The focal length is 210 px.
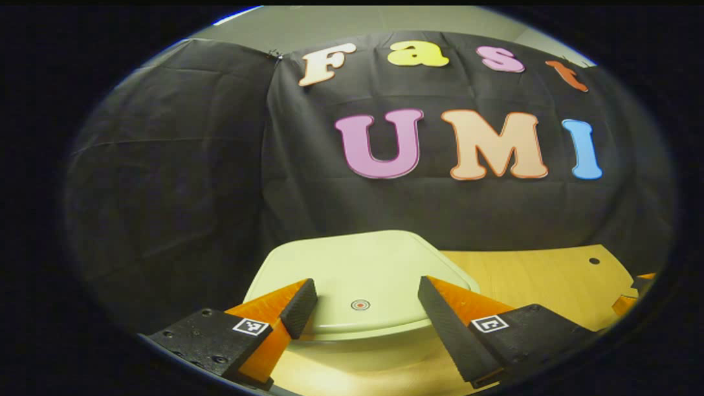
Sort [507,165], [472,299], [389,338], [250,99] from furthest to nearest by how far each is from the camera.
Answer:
[250,99] > [507,165] > [389,338] > [472,299]

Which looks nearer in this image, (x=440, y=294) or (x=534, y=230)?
(x=440, y=294)

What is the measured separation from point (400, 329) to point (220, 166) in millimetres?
750

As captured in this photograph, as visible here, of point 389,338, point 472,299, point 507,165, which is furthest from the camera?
point 507,165

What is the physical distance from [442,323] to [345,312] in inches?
3.08

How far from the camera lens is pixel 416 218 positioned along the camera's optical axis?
0.720 m

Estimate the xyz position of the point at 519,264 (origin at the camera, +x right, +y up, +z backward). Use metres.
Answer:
(0.563, -0.254, -0.480)

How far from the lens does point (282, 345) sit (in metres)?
0.074

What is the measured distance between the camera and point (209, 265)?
1.827 ft

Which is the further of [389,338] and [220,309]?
[220,309]

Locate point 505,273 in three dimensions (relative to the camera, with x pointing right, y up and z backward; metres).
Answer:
(0.477, -0.265, -0.460)

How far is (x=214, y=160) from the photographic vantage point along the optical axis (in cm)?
58.6

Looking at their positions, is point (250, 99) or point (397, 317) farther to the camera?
point (250, 99)

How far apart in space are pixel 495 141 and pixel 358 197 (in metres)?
0.553

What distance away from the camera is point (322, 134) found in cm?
77.0

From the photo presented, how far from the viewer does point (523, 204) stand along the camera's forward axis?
1.704 feet

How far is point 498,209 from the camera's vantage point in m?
0.572

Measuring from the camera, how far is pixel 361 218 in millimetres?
821

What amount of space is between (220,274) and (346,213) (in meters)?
0.588

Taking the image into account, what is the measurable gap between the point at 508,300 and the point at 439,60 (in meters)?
0.923

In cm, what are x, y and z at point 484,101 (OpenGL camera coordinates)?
(43.2, 37.4, -49.9)

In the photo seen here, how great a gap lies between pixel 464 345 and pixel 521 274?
0.649 meters

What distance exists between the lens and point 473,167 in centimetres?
56.8
